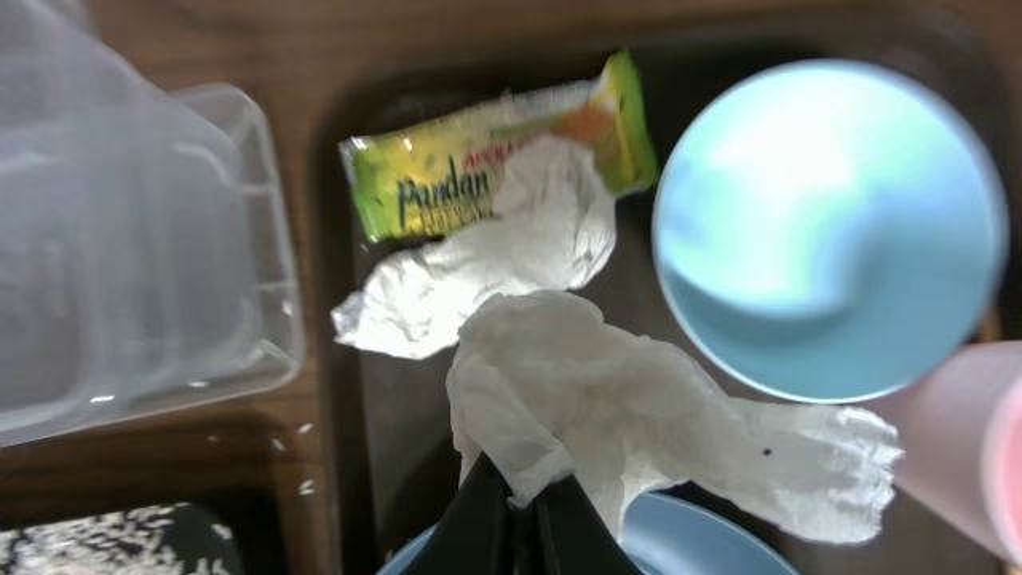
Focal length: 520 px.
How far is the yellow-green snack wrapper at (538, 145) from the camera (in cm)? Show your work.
Physical size ≈ 12.8 cm
Edges: (354, 195), (642, 118)
Apparent size = √((642 − 354)² + (195 − 118)²) = 298 px
Distance from the camera = focal length × physical size / apparent size = 520 × 12.8 / 298 = 22.3 cm
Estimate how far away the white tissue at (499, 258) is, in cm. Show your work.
Physical size ≈ 11.7 cm
Edges: (384, 352), (601, 177)
Apparent size = √((601 − 384)² + (352 − 177)²) = 279 px
Distance from the camera = focal length × physical size / apparent size = 520 × 11.7 / 279 = 21.8 cm
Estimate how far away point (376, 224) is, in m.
0.233
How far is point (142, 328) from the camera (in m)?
0.232
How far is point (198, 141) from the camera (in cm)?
23.3
